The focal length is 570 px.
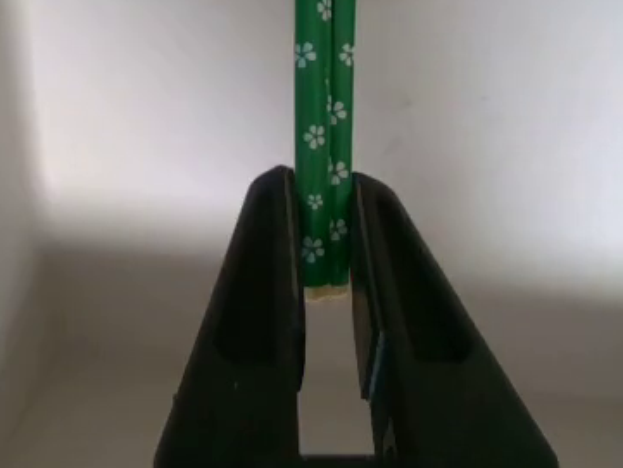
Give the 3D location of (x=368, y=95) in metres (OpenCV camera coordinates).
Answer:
(0.019, -0.047, 0.189)

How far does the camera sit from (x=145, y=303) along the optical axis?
236mm

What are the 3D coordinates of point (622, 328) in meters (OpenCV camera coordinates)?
(0.129, 0.039, 0.243)

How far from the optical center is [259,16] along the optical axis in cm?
17.4

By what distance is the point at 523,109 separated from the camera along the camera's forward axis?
192 mm

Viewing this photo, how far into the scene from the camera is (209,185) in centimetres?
20.8

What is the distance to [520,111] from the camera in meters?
0.193

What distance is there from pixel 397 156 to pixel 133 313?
5.06 inches

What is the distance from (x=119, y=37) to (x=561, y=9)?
0.140 meters

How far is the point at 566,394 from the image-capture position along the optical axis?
26.3 centimetres

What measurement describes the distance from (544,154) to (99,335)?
0.630ft

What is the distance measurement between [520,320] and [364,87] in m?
0.122

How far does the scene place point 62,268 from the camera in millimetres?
225

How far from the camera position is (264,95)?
0.189 metres

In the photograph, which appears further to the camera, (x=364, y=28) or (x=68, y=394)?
(x=68, y=394)

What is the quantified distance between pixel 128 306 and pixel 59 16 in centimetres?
11.9

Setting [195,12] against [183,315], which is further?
[183,315]

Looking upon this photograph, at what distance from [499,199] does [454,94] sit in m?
0.046

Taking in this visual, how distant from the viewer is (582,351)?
0.250 m

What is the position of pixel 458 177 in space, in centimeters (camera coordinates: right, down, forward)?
(5.3, -2.1, 20.6)
